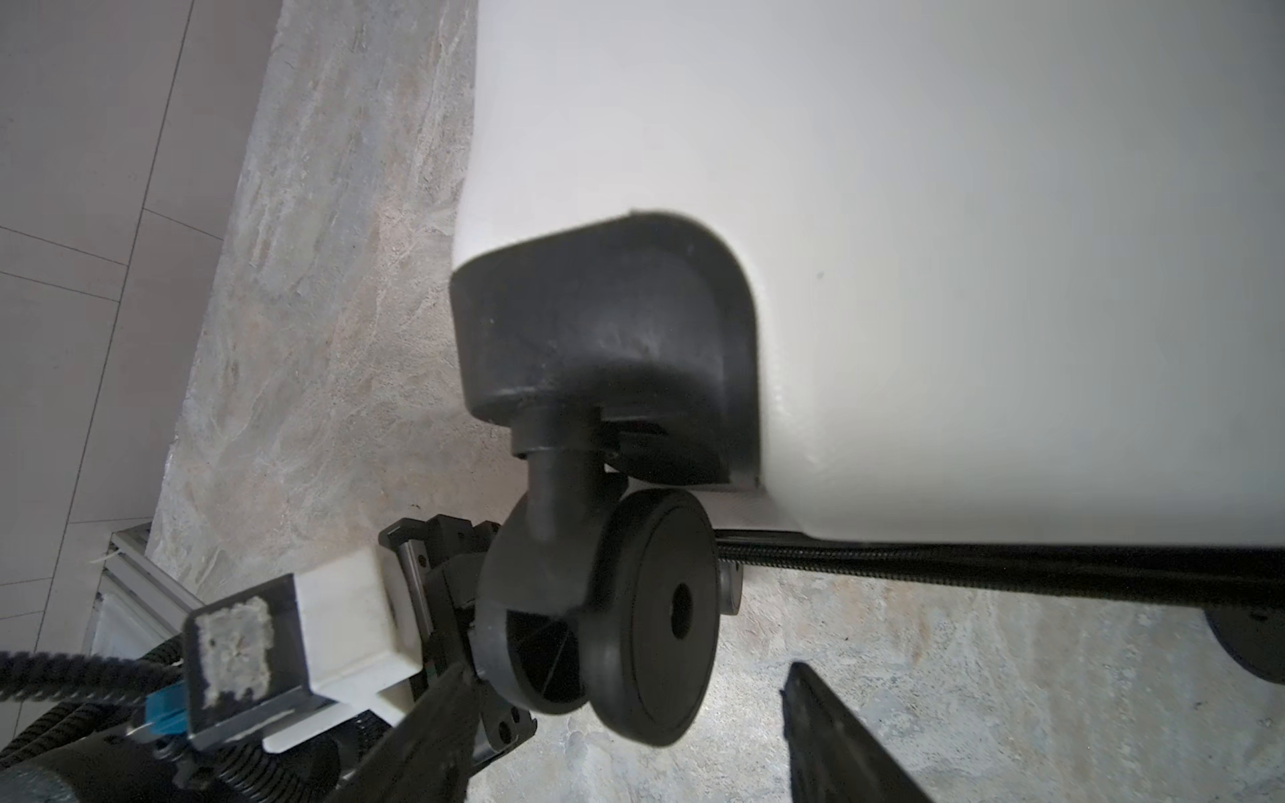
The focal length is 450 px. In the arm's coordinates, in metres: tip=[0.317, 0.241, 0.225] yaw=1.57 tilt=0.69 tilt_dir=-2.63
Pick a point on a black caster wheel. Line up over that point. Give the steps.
Black caster wheel: at (515, 645)
Where the gripper would land: (613, 690)
Gap right in the image ~ -0.021 m
Gap up in the image ~ 0.008 m
Image right, in the arm's axes = (cos(yaw), sin(yaw)) = (cos(1.57), sin(1.57)) = (0.001, 1.000)
Image up, in the arm's axes = (-sin(yaw), cos(yaw)) = (-1.000, 0.001)
Move = gap right * image right + gap up * image up = -0.021 * (0.001, 1.000) + 0.008 * (-1.000, 0.001) = (-0.008, -0.021) m
New position = tip + move = (0.317, 0.241) + (-0.008, -0.021) = (0.309, 0.220) m
Length of the move = sqrt((-0.008)**2 + (-0.021)**2) = 0.022 m
Lined up to begin with (within 0.02 m)? 0.022 >= 0.02, so no
